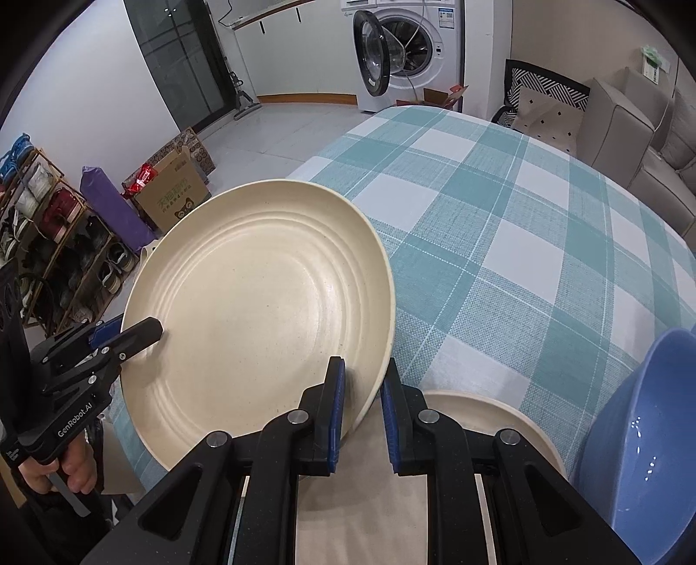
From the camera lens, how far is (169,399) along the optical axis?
13.5 cm

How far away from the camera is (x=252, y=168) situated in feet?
3.760

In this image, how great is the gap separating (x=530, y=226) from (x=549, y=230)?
0.025 meters

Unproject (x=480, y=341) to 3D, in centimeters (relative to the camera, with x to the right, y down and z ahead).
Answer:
(8.8, 3.0, 18.1)

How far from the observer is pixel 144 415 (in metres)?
0.116

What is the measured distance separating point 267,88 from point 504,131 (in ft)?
7.027

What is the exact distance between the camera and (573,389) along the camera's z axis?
149 millimetres

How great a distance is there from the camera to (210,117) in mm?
1521

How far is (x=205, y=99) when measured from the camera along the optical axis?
4.523ft

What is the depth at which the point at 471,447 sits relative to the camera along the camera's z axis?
0.068 meters

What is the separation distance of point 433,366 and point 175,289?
20.0cm

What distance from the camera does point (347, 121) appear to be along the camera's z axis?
4.117ft

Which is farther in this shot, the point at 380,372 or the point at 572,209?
the point at 572,209

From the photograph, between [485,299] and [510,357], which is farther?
[485,299]

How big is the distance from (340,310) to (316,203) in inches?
2.91

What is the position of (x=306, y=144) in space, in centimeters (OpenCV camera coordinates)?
(-26.9, -79.7, 117.7)

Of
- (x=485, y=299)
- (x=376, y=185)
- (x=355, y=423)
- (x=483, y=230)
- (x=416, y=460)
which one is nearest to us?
(x=416, y=460)

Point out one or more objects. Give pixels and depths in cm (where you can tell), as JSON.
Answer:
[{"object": "shoe rack", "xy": [52, 244]}, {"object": "large cream plate", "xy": [261, 304], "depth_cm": 15.9}, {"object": "checked tablecloth", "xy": [521, 217], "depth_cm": 23.1}]
